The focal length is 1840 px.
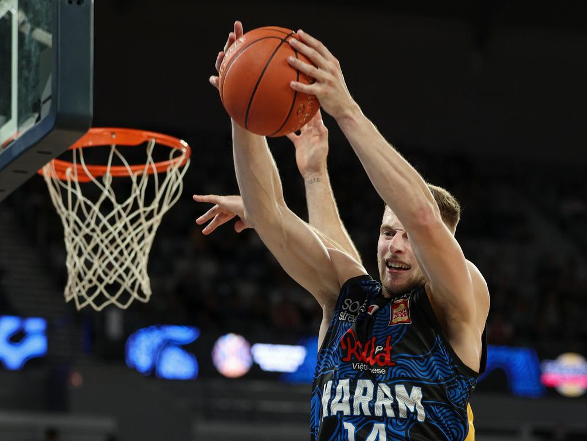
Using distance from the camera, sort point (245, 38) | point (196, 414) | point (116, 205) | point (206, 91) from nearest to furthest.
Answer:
1. point (245, 38)
2. point (116, 205)
3. point (196, 414)
4. point (206, 91)

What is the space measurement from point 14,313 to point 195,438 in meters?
2.64

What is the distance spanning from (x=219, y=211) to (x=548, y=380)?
18.7m

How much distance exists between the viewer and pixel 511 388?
25422 mm

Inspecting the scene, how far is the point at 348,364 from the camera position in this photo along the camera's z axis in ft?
21.7

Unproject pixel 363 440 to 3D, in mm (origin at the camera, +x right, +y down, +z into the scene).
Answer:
(239, 752, 6297)

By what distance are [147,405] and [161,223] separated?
6.89 metres

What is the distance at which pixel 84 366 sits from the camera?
21922mm

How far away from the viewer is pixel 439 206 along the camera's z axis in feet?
22.1

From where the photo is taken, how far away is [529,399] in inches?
1003

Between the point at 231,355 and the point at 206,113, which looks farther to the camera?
the point at 206,113

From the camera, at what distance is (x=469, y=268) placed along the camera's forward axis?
274 inches

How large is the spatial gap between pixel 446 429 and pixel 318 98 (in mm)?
1264

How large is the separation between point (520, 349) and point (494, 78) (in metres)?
14.7

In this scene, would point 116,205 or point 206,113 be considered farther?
point 206,113

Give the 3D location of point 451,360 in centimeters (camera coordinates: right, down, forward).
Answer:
(55, 49, 642)

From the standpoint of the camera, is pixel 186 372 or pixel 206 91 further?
pixel 206 91

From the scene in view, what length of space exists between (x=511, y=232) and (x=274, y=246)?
2795 cm

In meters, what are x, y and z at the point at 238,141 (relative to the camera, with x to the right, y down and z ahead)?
(-0.21, -0.30, 6.97)

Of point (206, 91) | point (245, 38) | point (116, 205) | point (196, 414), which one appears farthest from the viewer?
point (206, 91)

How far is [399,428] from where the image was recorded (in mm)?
6270

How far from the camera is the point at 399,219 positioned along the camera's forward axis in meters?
6.05

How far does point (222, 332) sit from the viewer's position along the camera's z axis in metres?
23.5
